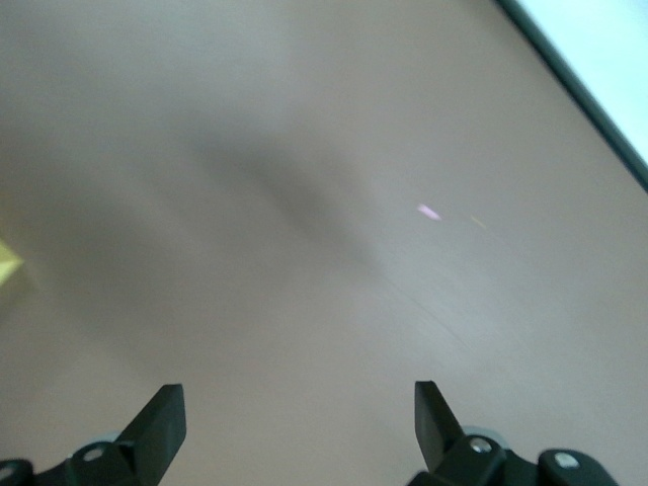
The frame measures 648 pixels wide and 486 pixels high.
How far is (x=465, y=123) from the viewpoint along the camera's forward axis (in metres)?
0.35

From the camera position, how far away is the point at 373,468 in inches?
15.29

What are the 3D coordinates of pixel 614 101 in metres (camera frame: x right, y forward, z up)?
(0.253, 0.342, 0.126)

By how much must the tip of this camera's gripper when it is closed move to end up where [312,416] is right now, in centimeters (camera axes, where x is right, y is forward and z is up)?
(-0.3, 22.3, -11.1)

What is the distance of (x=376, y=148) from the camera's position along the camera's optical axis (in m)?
0.36

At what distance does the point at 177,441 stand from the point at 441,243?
28.4 cm

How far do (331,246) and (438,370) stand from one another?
0.16 metres

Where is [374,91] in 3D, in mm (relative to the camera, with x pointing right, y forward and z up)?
(43, 355, 139)

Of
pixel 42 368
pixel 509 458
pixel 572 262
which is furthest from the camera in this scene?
pixel 42 368

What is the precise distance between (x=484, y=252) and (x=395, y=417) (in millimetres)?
182

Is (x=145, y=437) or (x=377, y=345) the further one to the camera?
(x=377, y=345)

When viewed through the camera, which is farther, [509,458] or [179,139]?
[179,139]

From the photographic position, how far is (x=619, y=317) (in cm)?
36.0

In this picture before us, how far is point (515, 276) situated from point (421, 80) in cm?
20.0

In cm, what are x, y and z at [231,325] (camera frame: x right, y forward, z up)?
(-9.3, 38.4, -7.9)

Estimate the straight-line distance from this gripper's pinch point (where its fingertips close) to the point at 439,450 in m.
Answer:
0.07

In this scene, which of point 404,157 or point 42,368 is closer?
point 404,157

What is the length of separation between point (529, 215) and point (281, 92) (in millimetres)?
253

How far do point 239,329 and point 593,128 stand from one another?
14.78 inches

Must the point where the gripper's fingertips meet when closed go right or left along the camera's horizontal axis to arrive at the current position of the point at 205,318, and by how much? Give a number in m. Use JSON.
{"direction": "left", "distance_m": 0.109}

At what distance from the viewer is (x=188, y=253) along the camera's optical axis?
380 millimetres

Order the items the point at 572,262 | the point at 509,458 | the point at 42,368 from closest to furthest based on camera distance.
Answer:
the point at 509,458, the point at 572,262, the point at 42,368

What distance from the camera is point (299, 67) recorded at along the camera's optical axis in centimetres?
35.8

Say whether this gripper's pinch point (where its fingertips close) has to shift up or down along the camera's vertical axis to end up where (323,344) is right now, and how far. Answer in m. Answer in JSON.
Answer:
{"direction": "down", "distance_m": 0.037}

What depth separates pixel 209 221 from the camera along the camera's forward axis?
0.38m

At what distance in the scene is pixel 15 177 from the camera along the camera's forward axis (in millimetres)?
384

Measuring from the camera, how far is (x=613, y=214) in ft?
1.15
